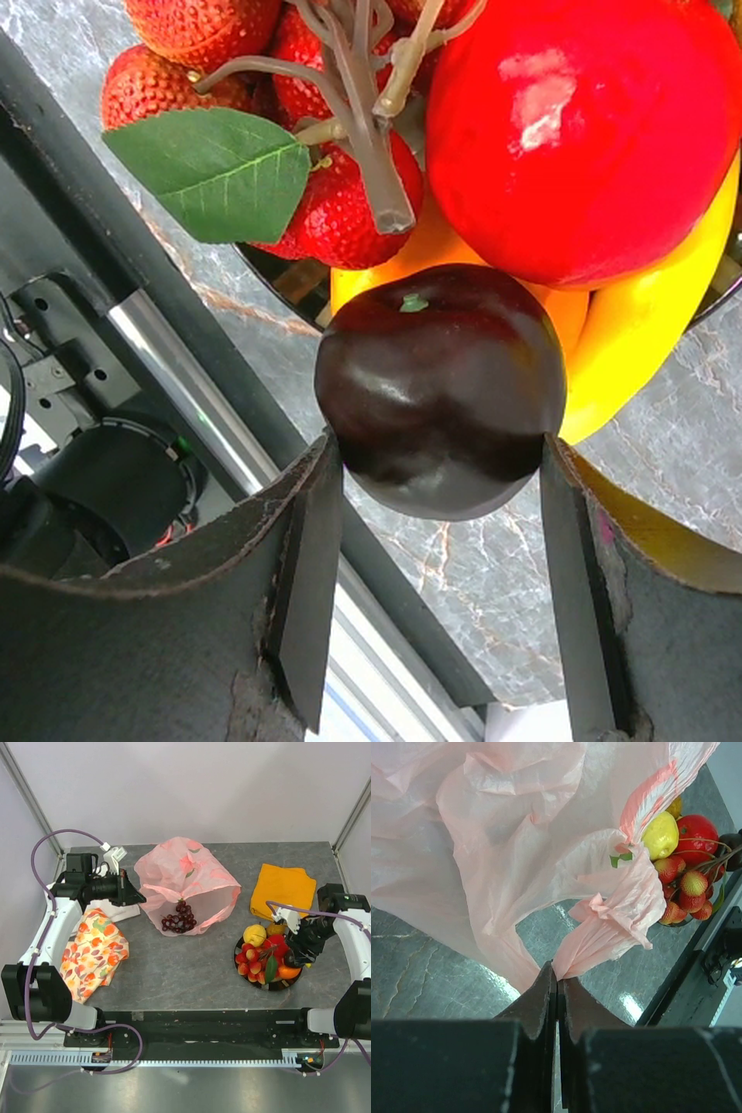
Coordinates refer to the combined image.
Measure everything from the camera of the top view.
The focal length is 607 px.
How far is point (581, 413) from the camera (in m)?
0.22
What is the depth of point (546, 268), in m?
0.14
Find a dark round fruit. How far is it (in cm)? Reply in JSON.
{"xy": [439, 386], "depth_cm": 13.0}
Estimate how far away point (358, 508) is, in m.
0.10
